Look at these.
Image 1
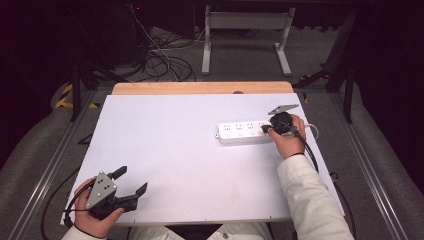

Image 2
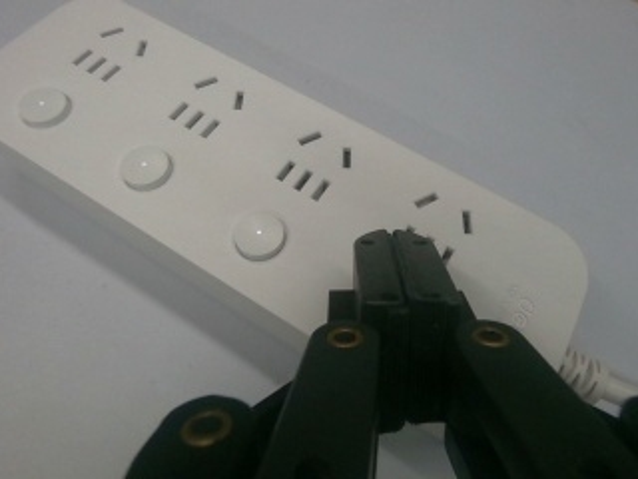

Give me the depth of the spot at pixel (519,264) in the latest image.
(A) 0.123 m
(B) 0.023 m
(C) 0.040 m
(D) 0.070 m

(A)

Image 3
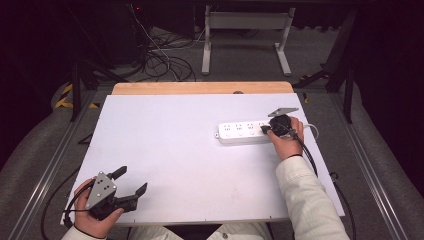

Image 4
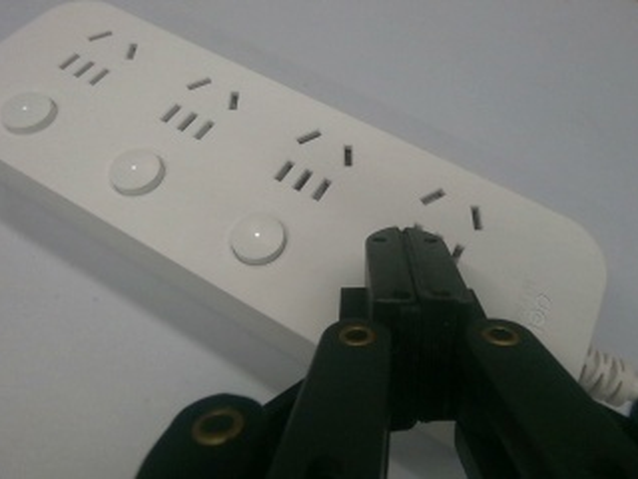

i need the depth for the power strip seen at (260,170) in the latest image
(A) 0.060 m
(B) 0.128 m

(B)

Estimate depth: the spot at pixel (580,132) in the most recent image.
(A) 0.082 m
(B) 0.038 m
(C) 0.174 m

(C)

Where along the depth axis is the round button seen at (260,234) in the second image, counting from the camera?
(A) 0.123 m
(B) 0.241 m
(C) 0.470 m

(A)

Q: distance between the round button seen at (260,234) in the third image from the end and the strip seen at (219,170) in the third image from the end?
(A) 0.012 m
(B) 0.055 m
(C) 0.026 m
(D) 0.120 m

(C)

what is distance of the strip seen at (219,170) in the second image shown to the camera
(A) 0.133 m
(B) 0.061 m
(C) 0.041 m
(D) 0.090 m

(A)

